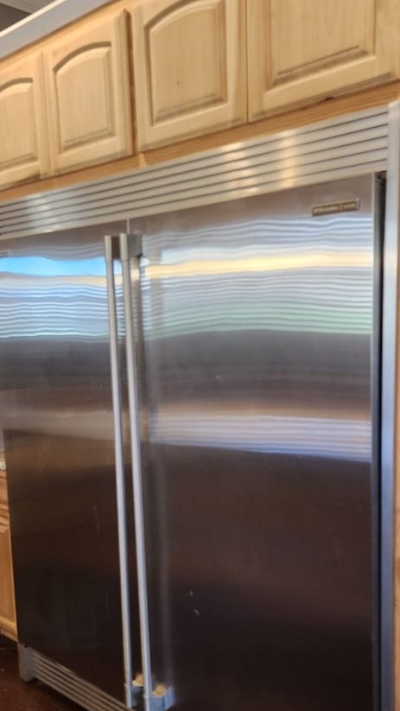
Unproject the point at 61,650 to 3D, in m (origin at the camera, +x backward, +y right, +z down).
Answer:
(-2.14, -0.48, 1.02)

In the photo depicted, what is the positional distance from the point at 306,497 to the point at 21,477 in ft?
3.79

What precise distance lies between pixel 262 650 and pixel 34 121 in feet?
5.58

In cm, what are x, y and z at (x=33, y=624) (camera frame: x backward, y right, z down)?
(-225, -60, 97)

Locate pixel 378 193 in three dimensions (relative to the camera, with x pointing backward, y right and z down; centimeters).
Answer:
(-130, 35, -31)

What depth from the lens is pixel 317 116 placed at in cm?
143

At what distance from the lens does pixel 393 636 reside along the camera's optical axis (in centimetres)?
137

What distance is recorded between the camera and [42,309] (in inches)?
80.0

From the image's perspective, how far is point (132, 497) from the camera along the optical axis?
1.80m

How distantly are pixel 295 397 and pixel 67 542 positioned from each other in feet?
3.37

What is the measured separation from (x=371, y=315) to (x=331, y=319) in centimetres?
9

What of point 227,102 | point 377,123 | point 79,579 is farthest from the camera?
point 79,579

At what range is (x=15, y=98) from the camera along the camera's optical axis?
2.14 m

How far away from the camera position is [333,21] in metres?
1.36

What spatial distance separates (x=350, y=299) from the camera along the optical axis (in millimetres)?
1337

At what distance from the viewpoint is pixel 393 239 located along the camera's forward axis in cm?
130

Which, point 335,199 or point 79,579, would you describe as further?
point 79,579

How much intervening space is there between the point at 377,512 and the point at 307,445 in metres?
0.20

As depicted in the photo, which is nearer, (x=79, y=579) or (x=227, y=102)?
(x=227, y=102)

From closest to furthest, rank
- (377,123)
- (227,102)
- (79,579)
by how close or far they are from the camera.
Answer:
(377,123) < (227,102) < (79,579)

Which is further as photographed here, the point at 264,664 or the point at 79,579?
the point at 79,579

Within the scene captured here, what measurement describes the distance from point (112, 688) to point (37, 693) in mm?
529

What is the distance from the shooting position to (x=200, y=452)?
5.35 ft
